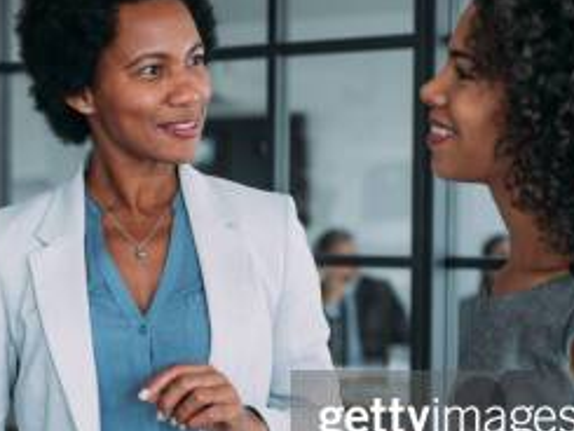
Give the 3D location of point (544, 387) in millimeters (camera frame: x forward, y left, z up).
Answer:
(1176, -231, -156)

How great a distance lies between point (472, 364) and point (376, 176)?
837 centimetres

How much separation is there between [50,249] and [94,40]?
12.3 inches

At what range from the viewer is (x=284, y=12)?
101 inches

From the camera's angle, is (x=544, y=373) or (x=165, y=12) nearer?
(x=544, y=373)

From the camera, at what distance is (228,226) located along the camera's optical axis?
70.6 inches

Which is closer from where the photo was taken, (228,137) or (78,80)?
(78,80)

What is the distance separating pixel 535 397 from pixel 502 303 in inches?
4.2

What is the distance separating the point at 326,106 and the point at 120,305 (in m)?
7.90

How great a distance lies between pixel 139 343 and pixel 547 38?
0.75 meters

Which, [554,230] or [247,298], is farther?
[247,298]

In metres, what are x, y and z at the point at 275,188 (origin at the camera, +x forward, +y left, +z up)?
(2.56, 0.02, 0.05)

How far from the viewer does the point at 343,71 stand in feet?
30.8

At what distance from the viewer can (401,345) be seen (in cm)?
631

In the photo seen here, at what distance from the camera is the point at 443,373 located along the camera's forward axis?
2.17 metres

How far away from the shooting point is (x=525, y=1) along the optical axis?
1.21m

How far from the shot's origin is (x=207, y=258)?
1.75 m

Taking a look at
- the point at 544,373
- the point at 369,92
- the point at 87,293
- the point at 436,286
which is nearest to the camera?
the point at 544,373

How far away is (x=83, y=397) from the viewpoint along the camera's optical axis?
1650 millimetres

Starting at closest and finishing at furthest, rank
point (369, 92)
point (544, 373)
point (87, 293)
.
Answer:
1. point (544, 373)
2. point (87, 293)
3. point (369, 92)

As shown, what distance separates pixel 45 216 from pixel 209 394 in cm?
41

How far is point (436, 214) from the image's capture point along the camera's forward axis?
2397 millimetres

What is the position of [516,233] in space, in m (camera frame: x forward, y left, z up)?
(1.26, -0.22, -0.02)
